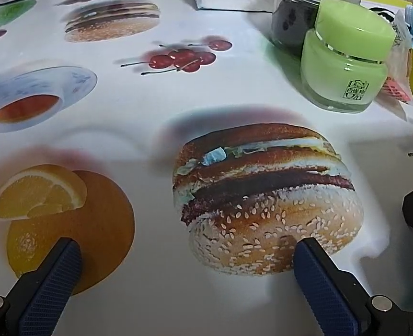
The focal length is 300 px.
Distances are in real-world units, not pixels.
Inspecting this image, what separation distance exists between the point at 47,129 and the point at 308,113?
15.9cm

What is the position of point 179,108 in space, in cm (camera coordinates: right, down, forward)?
(-1.5, -3.5, 17.1)

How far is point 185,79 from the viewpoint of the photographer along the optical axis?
0.188 metres

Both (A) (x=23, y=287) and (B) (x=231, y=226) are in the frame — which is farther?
(B) (x=231, y=226)

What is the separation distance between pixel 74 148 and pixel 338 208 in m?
0.140

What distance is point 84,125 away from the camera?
160mm

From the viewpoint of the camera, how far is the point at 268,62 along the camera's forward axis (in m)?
0.207

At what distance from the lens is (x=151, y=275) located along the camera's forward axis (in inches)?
4.40

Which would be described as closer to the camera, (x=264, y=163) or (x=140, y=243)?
(x=140, y=243)

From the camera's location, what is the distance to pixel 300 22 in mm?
191

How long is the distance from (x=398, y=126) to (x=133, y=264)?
0.617ft

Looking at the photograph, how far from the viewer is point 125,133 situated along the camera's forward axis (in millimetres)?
157

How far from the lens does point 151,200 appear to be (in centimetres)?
13.3

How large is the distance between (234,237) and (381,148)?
4.41 inches

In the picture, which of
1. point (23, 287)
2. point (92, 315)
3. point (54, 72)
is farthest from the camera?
point (54, 72)

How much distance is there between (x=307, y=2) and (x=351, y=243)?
158 mm

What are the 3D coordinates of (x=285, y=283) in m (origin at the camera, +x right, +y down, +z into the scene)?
(0.033, 0.047, 0.112)

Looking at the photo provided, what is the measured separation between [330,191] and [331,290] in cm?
7.0

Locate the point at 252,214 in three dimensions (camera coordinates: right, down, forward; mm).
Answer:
(21, 21, 131)

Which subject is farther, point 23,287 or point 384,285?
point 384,285

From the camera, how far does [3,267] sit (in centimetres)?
10.5

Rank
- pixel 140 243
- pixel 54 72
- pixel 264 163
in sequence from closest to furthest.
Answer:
1. pixel 140 243
2. pixel 264 163
3. pixel 54 72

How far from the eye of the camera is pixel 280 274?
0.373 feet
